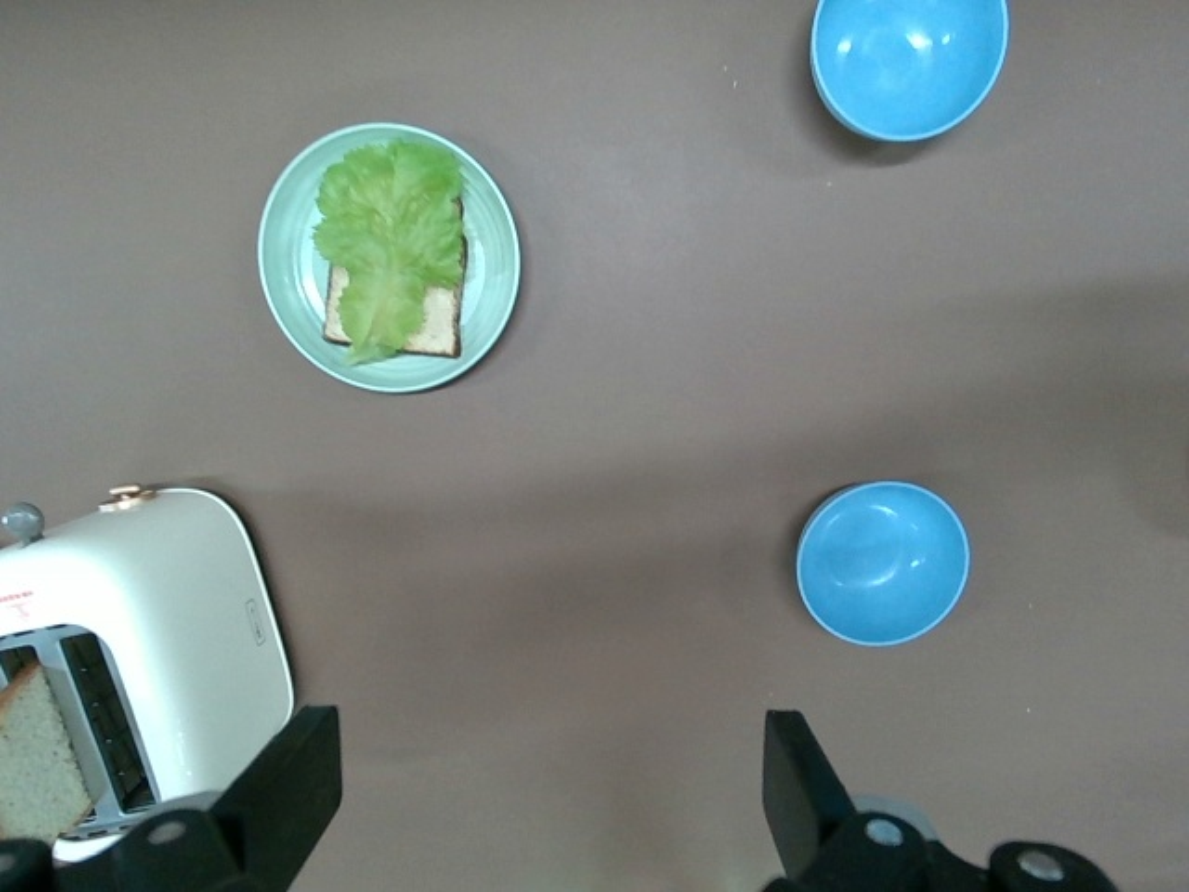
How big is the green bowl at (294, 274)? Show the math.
Actual size: about 19.9 cm
Opposite edges: (389, 123), (389, 391)
Apparent size = 391 - 123 = 268 px
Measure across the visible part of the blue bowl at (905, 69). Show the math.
Actual size: about 12.5 cm
Opposite edges: (812, 70), (998, 70)
Apparent size = 998 - 812 = 186 px
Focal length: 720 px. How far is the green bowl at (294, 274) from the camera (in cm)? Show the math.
Distance from the camera = focal length * actual size / apparent size = 720 * 19.9 / 268 = 53.5 cm
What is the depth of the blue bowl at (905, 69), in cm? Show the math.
Distance from the camera = focal length * actual size / apparent size = 720 * 12.5 / 186 = 48.4 cm
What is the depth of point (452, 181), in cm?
53.3
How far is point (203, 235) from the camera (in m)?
0.56
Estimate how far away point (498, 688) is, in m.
0.63
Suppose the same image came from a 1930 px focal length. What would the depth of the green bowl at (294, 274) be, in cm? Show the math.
Distance from the camera = focal length * actual size / apparent size = 1930 * 19.9 / 268 = 143.3 cm
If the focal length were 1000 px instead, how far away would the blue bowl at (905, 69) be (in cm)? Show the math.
Distance from the camera = focal length * actual size / apparent size = 1000 * 12.5 / 186 = 67.2 cm
